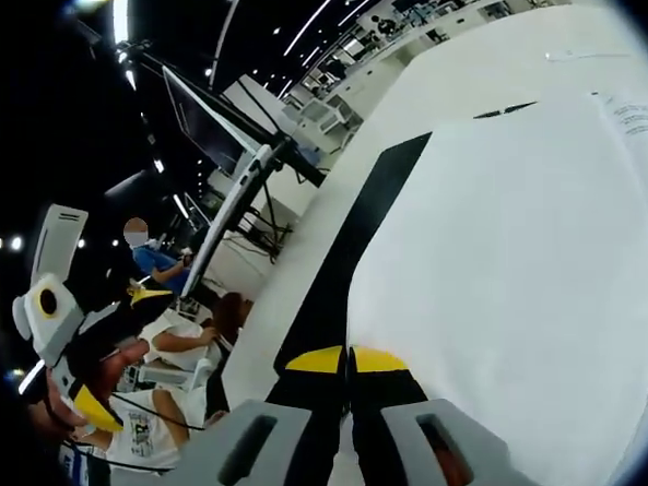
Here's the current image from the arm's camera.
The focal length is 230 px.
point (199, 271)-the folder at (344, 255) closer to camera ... the folder at (344, 255)
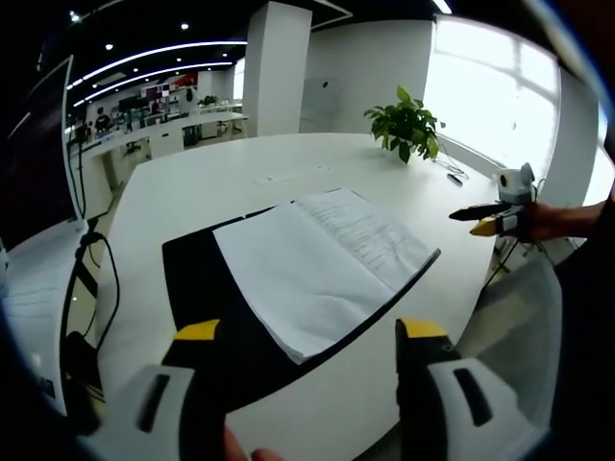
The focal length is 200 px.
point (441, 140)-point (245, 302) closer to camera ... point (245, 302)
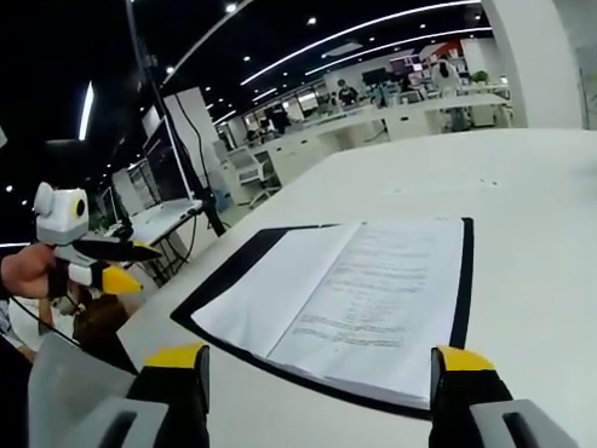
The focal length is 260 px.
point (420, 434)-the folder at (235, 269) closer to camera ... point (420, 434)
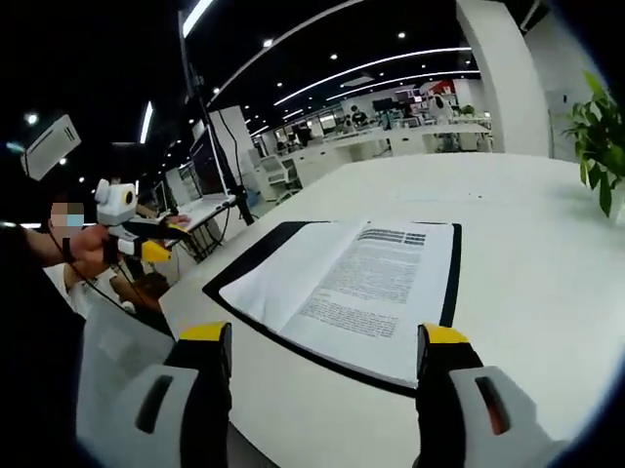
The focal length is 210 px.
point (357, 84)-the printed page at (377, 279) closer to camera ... the printed page at (377, 279)
